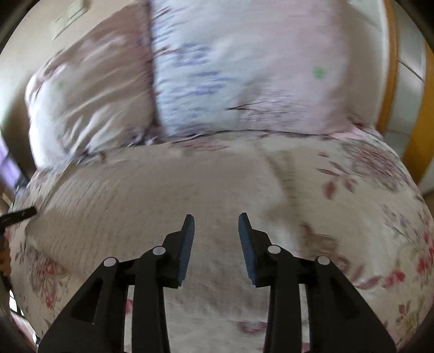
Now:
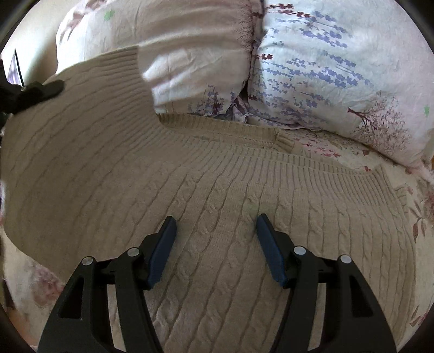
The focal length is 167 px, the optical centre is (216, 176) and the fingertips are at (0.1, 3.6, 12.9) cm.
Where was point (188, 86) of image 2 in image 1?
[113, 129]
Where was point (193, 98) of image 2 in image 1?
[118, 136]
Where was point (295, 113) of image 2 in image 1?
[187, 126]
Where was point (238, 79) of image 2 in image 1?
[143, 115]
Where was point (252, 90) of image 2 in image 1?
[157, 119]
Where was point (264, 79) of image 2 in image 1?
[159, 109]
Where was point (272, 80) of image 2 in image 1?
[165, 108]
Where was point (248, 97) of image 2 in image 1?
[155, 125]
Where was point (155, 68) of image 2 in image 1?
[92, 121]
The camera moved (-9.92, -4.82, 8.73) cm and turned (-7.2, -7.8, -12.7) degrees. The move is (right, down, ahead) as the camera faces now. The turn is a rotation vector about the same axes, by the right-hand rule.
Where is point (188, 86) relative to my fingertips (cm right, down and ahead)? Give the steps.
Same point in image 1: (113, 129)
Lens distortion: too large to triangulate
Estimated depth ≈ 19.1 cm
Right of the camera ≈ -3.6 cm
Down from the camera ≈ -11.6 cm
Offset = (right, down, depth) - fingertips = (-3.6, -11.6, 19.1) - (0.1, 3.6, 12.9) = (-3.7, -15.2, 6.2) cm
Would closing now pinch that exact spot? no
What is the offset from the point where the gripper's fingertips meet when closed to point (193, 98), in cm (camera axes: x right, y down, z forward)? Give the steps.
Same point in image 1: (118, 136)
Lens distortion: too large to triangulate
Estimated depth ≈ 20.2 cm
Right of the camera ≈ -3.0 cm
Down from the camera ≈ -10.3 cm
Offset = (right, down, depth) - fingertips = (-3.0, -10.3, 20.2) - (0.1, 3.6, 12.9) = (-3.1, -13.9, 7.3) cm
Would closing now pinch that exact spot? no
